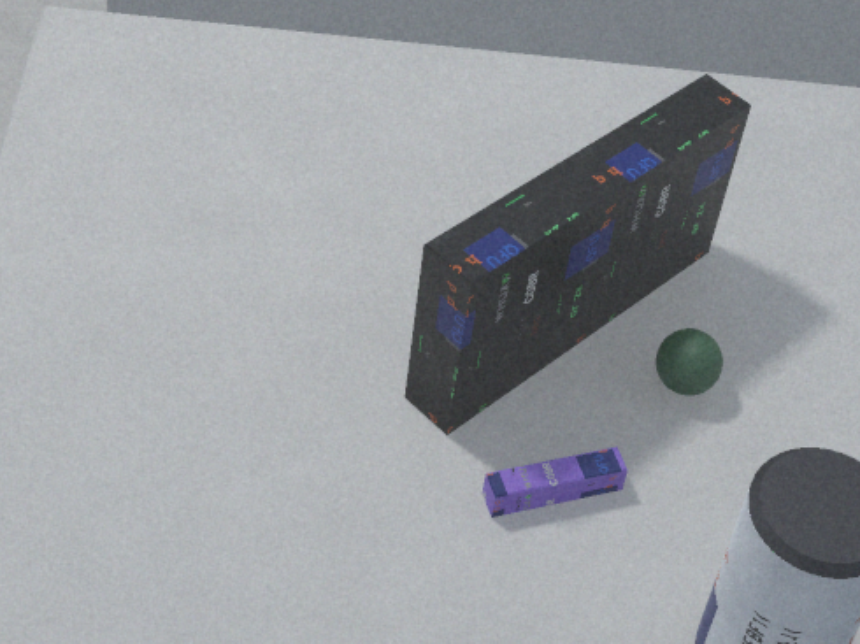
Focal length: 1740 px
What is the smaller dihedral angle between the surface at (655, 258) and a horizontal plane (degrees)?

90

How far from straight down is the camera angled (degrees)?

42

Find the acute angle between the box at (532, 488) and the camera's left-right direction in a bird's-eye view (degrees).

17

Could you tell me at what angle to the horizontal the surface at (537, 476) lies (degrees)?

1

